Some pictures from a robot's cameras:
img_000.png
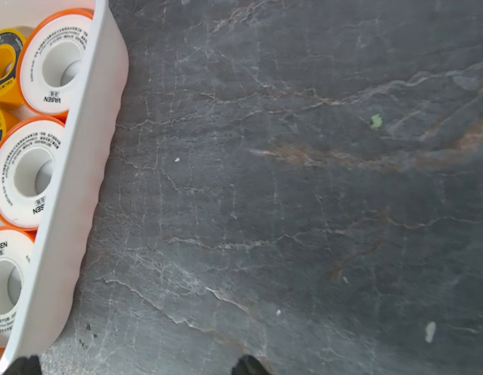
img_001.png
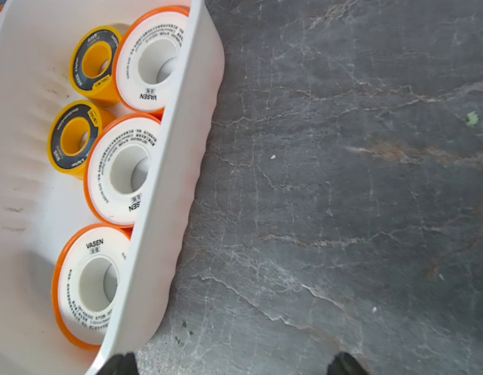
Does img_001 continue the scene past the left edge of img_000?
yes
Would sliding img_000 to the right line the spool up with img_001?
yes
